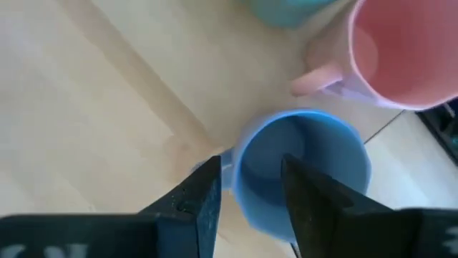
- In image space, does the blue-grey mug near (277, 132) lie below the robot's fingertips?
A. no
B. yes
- A.
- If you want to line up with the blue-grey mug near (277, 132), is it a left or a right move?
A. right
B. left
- A.
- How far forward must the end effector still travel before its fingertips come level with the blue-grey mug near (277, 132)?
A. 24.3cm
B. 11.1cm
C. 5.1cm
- B.
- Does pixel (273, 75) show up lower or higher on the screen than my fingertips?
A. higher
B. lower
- A.
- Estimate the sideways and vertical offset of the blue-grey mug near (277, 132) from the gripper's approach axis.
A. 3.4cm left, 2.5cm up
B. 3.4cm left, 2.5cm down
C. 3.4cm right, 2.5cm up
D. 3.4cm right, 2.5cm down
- D.
